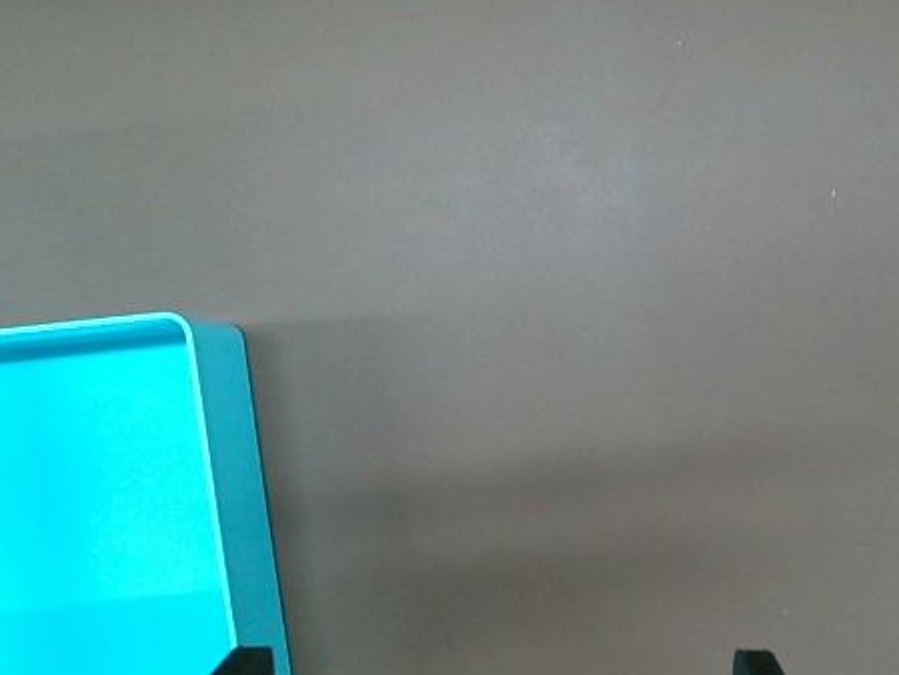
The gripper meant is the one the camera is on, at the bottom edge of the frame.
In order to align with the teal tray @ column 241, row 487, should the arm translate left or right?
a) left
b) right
a

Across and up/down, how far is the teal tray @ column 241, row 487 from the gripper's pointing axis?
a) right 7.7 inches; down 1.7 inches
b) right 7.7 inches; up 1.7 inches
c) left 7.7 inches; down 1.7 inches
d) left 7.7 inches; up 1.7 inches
c

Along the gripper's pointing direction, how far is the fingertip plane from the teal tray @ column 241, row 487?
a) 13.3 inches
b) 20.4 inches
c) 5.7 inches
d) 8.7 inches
a

